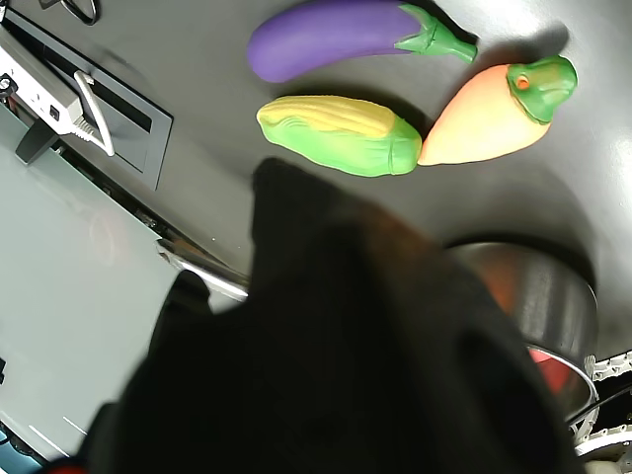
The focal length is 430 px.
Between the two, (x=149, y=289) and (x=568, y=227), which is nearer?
(x=568, y=227)

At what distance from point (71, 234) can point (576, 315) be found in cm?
56.8

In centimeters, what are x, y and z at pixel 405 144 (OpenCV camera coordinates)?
(6.2, -5.9, 25.6)

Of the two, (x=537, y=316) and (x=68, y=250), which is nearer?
(x=537, y=316)

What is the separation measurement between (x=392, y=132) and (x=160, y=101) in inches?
9.40

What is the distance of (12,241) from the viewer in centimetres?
44.0

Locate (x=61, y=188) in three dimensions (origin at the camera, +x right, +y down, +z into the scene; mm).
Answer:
(-339, -72, 507)

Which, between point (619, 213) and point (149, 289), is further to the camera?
point (149, 289)

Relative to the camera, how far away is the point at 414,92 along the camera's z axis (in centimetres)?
25.5

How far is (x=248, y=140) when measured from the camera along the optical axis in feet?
1.203

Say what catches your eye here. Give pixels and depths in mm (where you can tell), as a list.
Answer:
- recessed table box (110, 109)
- corn cob (341, 134): 260 mm
- purple brinjal (341, 37): 216 mm
- carrot (493, 113): 201 mm

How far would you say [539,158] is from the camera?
0.246 metres

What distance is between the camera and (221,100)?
34.0cm

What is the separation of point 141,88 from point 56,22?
143 millimetres

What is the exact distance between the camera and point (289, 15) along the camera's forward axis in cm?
22.5

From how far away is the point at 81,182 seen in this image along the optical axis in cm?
52.7

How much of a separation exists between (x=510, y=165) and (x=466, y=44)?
0.097 meters

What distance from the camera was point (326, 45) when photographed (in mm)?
224
